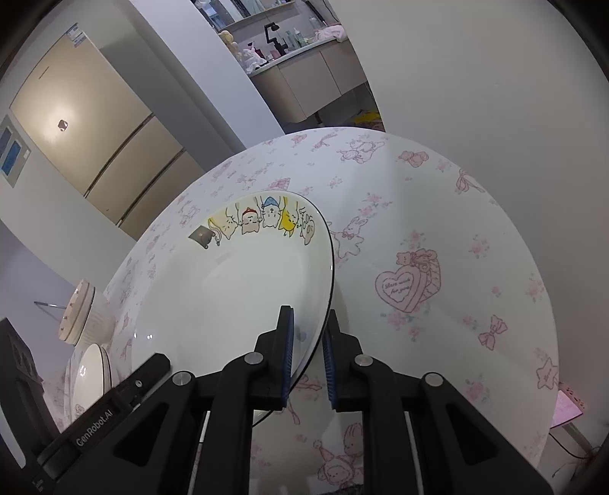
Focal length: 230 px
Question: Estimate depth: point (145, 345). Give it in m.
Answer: Its depth is about 0.171 m.

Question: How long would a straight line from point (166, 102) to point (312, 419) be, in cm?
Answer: That's roughly 172.5 cm.

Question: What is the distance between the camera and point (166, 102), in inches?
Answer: Maybe 43.1 in.

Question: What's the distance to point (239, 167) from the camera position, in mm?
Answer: That's 383 mm.

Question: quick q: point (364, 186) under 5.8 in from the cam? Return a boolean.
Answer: false

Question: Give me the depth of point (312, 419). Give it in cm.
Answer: 11.4 cm, roughly.

